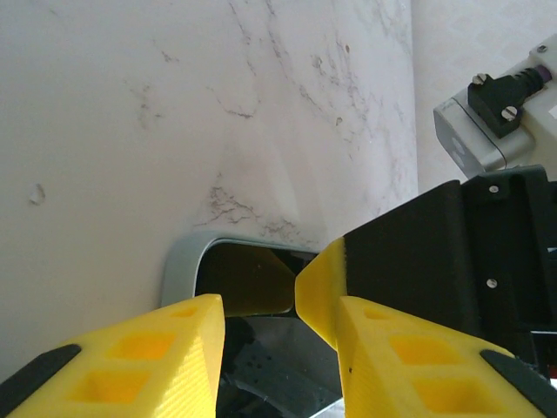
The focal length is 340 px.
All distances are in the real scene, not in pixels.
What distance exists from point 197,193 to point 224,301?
3.6 centimetres

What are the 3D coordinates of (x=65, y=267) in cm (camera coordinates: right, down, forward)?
(-4.8, 1.4, 7.6)

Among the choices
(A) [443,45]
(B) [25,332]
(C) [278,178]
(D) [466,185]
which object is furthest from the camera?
(A) [443,45]

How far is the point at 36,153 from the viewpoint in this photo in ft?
0.23

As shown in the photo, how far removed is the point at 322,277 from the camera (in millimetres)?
109

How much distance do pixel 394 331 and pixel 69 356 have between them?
0.06 meters

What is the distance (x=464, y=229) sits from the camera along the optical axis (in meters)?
0.09

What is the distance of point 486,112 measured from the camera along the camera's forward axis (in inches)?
5.72

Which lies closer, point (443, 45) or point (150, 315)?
point (150, 315)

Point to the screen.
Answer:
(270, 366)

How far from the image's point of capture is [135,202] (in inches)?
3.64

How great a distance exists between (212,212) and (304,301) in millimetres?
45

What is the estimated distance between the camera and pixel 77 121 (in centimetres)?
7.9

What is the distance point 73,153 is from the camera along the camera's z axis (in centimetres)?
7.8

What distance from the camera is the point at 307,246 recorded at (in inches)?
7.46

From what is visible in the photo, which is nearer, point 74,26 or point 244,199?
point 74,26

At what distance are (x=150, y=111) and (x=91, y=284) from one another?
0.05m

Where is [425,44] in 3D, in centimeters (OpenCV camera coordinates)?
(27.1, -29.8, 62.0)
